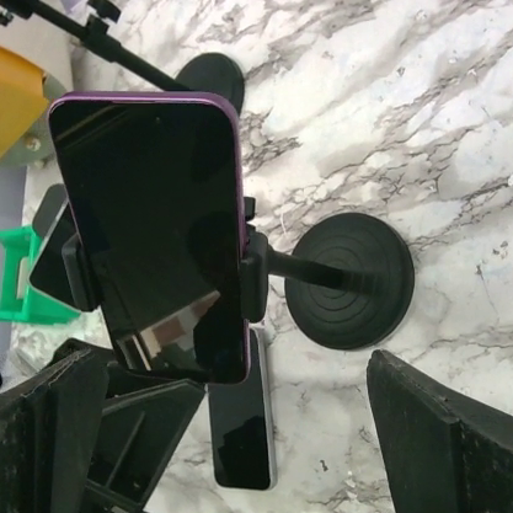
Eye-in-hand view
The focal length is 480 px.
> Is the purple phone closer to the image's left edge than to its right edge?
yes
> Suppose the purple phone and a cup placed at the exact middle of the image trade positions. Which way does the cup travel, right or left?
left
